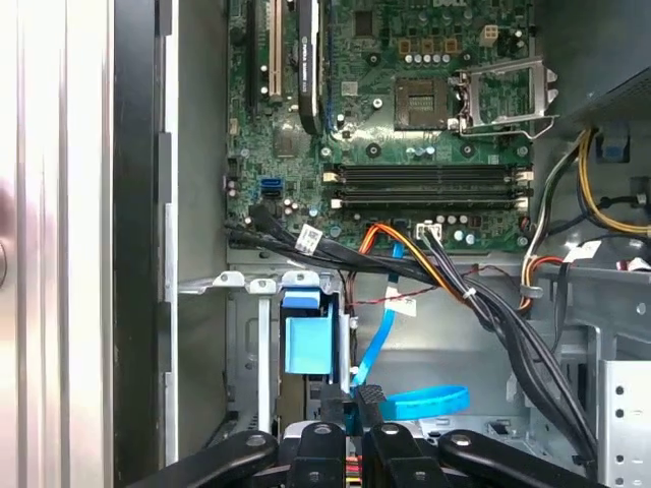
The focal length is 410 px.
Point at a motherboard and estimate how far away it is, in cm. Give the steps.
Position in the image: (373, 111)
Endpoints: (228, 126), (527, 126)
Span in pixels = 527 - 228 = 299 px
Physical span ~ 23.5 cm
Distance from the camera = focal length * physical span / span in pixels = 410 * 23.5 / 299 = 32.2 cm
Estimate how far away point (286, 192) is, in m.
0.330
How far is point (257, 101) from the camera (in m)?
0.329
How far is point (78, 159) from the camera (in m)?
0.361
